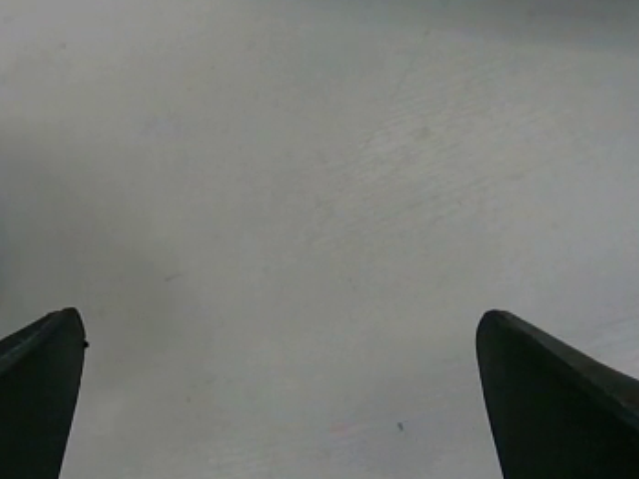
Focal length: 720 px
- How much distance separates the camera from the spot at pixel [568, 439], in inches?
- approximately 4.1 in
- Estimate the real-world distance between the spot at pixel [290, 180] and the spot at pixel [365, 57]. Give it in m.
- approximately 0.073 m
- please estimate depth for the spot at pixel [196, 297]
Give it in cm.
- approximately 38.3 cm
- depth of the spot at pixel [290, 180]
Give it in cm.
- approximately 37.3 cm
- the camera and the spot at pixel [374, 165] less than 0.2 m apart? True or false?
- false
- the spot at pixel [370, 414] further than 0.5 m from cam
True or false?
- false
